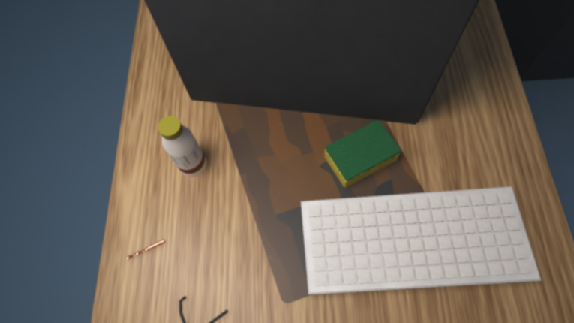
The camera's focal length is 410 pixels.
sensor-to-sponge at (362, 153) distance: 61 cm
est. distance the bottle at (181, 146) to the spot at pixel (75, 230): 92 cm
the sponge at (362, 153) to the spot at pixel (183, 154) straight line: 26 cm
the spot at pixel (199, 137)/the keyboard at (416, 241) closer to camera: the keyboard at (416, 241)
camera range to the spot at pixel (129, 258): 59 cm
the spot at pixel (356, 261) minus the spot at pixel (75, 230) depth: -71 cm
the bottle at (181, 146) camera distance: 56 cm
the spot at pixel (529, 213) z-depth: 60 cm
